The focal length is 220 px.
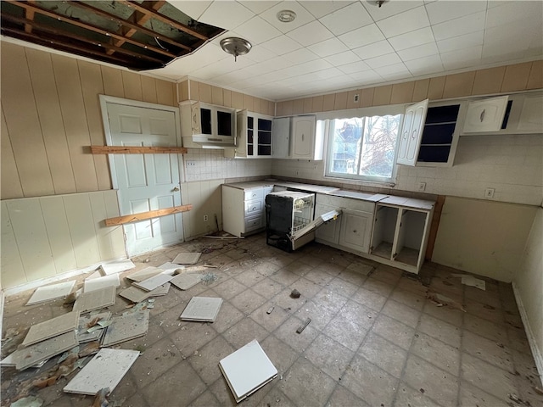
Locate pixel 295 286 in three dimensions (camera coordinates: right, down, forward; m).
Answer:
(0.29, 0.98, 2.61)

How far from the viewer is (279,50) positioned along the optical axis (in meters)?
2.25

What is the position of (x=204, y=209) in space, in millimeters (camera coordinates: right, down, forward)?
(-1203, 115, 3979)

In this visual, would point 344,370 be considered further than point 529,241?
No

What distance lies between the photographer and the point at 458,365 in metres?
1.67

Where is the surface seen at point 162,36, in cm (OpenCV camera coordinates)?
(-103, -158, 207)

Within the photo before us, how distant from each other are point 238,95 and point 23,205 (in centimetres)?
320

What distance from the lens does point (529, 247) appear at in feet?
8.20

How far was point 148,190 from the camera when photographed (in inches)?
128

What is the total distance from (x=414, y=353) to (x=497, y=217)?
7.02 feet

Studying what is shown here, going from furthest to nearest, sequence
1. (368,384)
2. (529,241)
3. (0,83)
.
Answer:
1. (529,241)
2. (0,83)
3. (368,384)

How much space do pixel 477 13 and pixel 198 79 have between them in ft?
10.1

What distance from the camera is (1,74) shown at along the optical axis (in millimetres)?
2068

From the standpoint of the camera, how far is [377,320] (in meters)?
2.11

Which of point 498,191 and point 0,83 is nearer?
point 0,83

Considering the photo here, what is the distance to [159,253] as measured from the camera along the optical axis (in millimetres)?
3332

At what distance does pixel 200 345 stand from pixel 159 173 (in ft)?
8.12

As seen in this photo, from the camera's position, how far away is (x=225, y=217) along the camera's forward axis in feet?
13.7

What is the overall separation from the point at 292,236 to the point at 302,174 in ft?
5.48

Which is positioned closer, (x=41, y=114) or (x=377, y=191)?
(x=41, y=114)

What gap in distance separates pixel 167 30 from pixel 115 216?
232 centimetres

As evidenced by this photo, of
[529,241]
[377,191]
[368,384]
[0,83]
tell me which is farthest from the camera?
[377,191]

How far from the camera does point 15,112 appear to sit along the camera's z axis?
7.16ft
